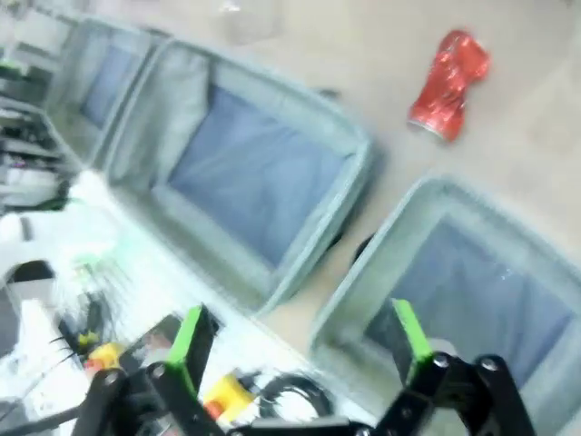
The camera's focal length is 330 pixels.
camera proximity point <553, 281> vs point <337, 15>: Point <553, 281>.
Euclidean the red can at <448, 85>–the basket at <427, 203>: 0.12 metres.
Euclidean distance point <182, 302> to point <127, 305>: 0.18 metres.
